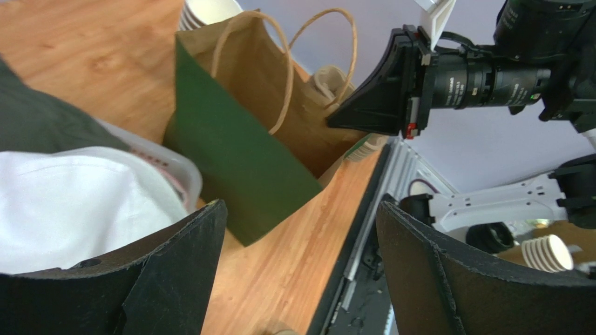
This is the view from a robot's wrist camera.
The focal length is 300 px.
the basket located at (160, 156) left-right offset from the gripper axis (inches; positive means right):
-7
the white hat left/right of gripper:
left
